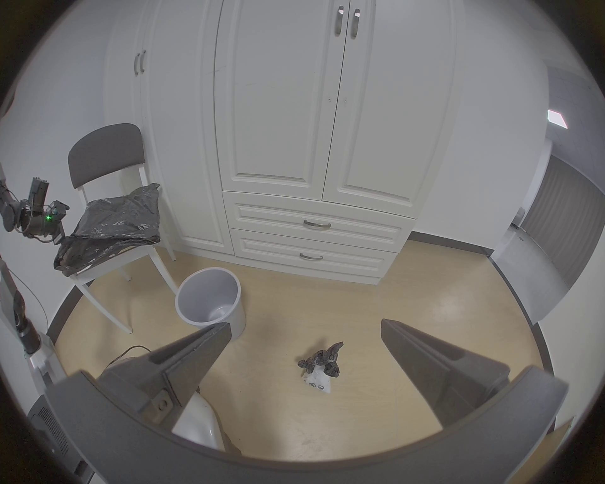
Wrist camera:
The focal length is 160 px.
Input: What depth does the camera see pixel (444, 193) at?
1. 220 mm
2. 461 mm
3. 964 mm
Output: 3
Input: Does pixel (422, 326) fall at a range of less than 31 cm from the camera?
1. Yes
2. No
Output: 2
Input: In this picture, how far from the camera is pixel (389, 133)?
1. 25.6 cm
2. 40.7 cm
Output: 2
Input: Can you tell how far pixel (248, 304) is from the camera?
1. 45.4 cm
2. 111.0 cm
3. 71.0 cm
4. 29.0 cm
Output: 3
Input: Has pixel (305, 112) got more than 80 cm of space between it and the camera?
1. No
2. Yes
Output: 1
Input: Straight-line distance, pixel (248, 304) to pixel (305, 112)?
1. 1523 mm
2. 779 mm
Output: 2
